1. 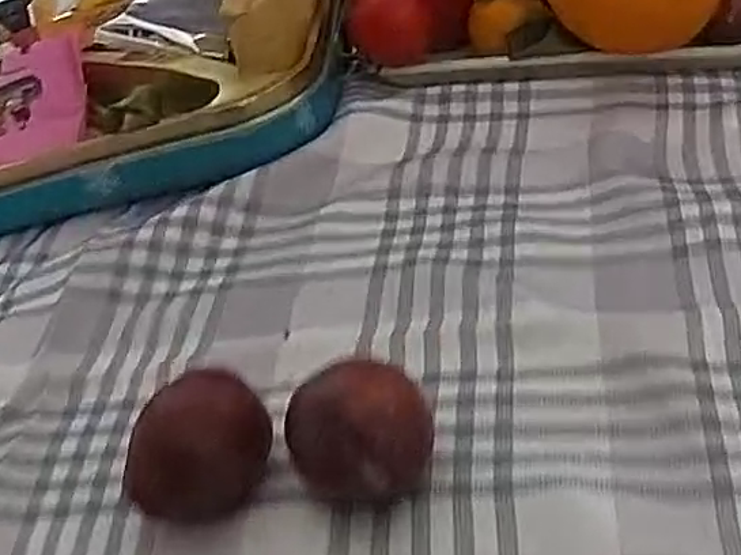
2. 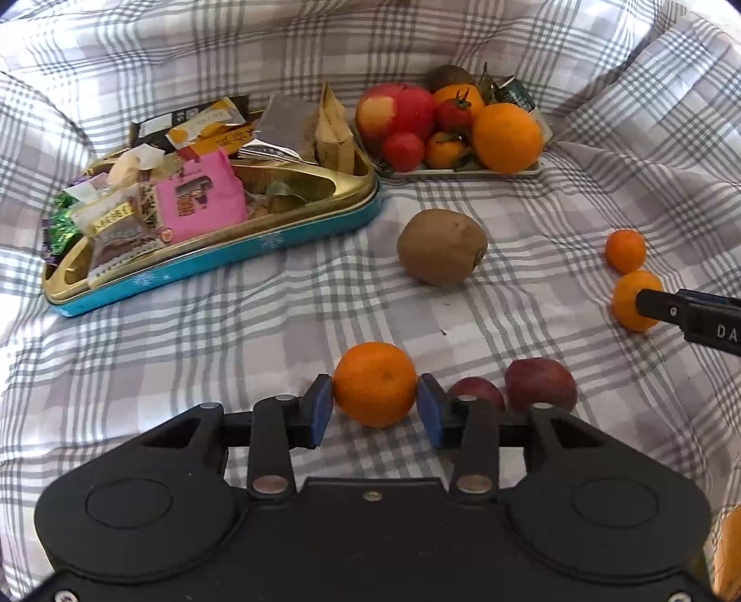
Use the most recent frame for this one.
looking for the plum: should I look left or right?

Right

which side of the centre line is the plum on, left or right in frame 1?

Left

